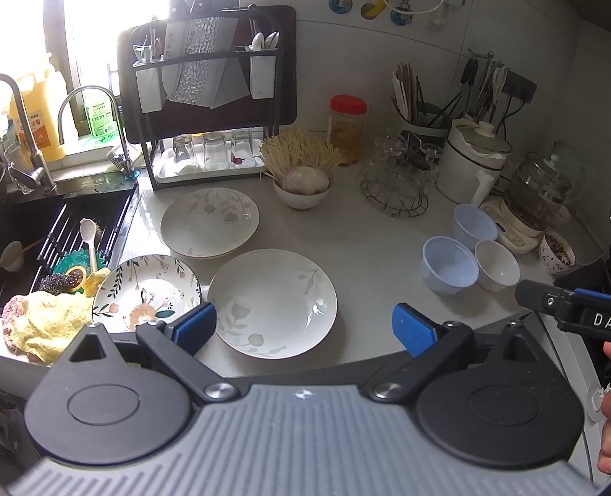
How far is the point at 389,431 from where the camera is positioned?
46 mm

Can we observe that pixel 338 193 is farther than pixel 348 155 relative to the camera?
No

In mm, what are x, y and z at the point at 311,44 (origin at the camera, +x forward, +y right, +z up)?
(567, 14, 469)

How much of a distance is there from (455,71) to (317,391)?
0.913 meters

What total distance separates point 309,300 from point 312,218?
19.9cm

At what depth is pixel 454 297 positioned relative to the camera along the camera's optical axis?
1.544 feet

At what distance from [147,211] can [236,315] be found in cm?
32.4

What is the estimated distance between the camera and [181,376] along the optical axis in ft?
0.212

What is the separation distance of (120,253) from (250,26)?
1.665ft

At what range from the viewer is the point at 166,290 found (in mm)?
421

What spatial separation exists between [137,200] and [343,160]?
1.690 ft

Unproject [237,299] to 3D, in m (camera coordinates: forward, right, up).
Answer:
(0.419, -0.102, -0.089)

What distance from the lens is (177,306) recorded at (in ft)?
1.317

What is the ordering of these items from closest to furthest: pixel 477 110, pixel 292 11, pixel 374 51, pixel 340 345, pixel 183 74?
pixel 340 345
pixel 183 74
pixel 292 11
pixel 374 51
pixel 477 110

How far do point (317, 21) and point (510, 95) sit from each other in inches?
28.02

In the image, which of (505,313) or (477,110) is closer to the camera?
(505,313)

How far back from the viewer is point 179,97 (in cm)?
47.4

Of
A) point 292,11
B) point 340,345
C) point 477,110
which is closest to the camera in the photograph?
point 340,345

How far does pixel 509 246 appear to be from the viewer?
54.2 centimetres

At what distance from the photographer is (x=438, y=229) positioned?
1.961 feet

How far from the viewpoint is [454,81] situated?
67.8 centimetres

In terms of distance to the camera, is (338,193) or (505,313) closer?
(505,313)

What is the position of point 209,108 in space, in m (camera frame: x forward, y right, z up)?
(0.545, -0.205, 0.284)
